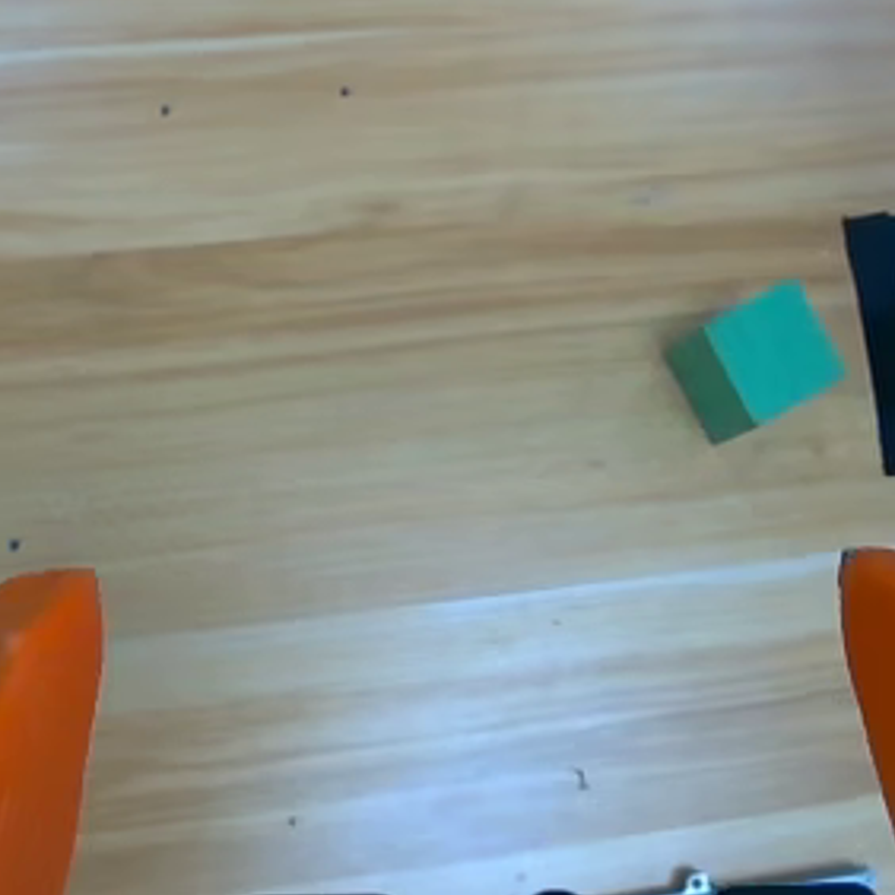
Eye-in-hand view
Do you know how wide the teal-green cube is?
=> 53 millimetres
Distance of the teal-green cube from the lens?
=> 433 millimetres
